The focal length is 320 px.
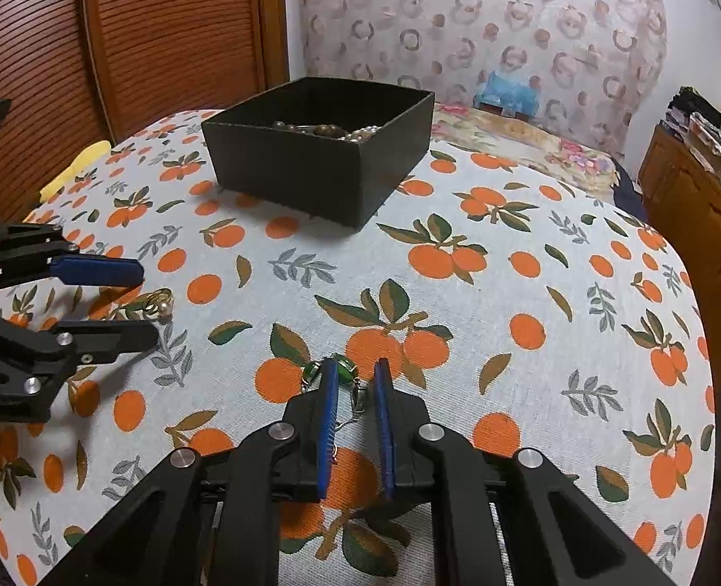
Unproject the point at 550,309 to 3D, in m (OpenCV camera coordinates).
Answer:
(0.103, 0.009, 0.152)

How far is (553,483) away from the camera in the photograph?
2.19 inches

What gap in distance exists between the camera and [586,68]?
1136 mm

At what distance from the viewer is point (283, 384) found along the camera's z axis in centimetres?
12.8

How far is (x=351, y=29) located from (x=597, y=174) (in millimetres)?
1710

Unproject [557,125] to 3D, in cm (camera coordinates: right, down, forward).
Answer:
(119.5, -100.7, 147.2)

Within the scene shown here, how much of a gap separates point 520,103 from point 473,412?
1.96 metres

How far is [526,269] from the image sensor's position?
0.557 feet

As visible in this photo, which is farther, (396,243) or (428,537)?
(396,243)

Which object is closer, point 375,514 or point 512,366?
point 375,514

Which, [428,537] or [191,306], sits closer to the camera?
[428,537]

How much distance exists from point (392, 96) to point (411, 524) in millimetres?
280

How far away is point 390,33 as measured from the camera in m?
1.51

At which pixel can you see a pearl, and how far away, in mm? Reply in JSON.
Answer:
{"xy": [158, 300], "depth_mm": 154}

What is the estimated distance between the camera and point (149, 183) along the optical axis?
0.24m

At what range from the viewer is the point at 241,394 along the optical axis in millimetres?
124

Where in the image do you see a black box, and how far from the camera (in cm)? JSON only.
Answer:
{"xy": [322, 148], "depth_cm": 15.5}

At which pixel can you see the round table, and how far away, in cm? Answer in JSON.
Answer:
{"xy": [540, 264], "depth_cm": 17.3}

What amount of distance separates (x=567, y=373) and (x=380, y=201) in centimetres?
14.9

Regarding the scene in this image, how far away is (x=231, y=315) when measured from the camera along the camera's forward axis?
0.15 meters
